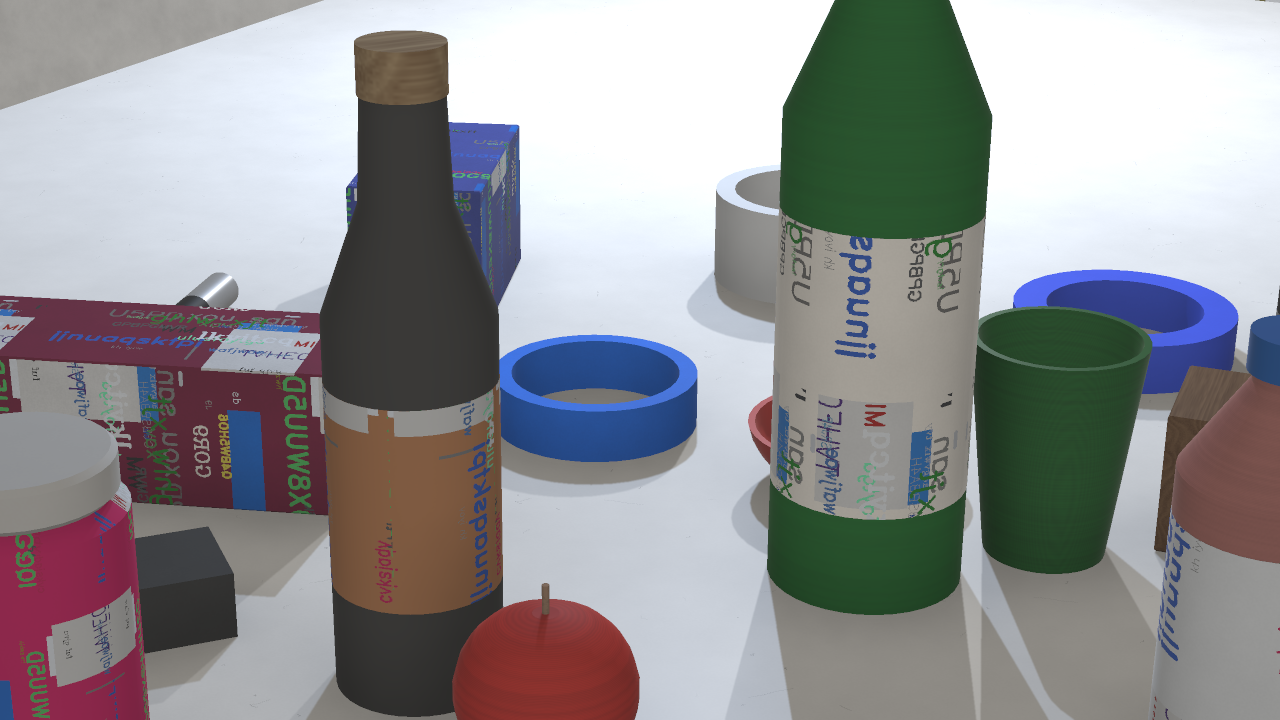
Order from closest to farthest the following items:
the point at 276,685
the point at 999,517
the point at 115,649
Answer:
1. the point at 115,649
2. the point at 276,685
3. the point at 999,517

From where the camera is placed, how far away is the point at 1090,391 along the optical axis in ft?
2.74

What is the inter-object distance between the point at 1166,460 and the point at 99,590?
1.393ft

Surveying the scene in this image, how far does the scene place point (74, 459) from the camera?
0.68 m

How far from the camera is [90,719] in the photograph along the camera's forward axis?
2.255 ft

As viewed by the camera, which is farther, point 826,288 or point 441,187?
point 826,288

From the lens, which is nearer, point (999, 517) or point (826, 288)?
point (826, 288)

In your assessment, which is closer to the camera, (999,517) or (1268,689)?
(1268,689)

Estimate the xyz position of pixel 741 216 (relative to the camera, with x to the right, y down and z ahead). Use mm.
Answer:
(53, -74, 1152)

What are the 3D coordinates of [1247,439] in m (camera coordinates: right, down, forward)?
(0.186, 0.024, 0.682)

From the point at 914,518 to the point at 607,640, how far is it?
161 mm

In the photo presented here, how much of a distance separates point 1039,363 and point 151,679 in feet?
1.21

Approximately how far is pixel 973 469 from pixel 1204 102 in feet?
2.17

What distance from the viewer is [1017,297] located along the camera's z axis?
109.8 centimetres

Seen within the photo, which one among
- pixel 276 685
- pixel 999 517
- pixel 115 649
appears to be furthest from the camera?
pixel 999 517

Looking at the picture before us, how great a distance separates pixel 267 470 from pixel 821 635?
0.24 meters

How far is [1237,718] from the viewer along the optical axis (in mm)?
700

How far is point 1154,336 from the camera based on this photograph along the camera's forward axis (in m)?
1.05

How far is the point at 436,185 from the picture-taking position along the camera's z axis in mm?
718

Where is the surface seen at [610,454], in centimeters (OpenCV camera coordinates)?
(-1.3, 4.1, 96.8)

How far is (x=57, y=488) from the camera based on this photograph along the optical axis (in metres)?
0.66

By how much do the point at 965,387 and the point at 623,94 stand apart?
2.477 ft

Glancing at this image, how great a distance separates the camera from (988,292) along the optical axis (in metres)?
1.18
